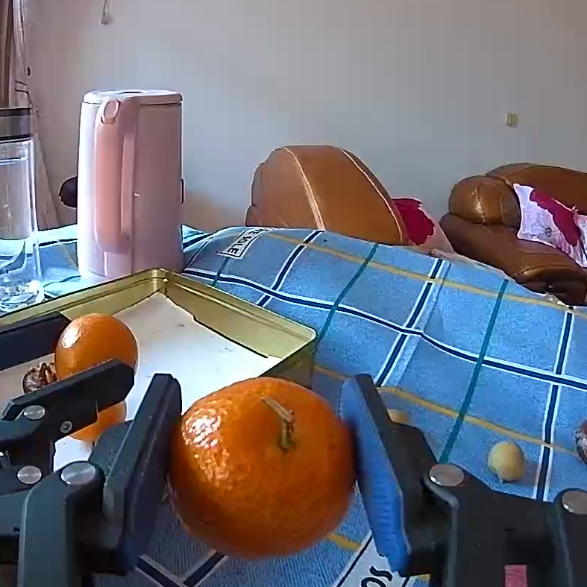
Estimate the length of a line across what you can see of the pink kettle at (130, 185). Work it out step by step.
Physical span ~ 12.8 cm
Opposite edges: (77, 185), (183, 185)
Apparent span = 183 - 77 = 106 px
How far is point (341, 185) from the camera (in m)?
1.43
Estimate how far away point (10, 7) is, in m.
1.80
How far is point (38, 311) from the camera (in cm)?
35.9
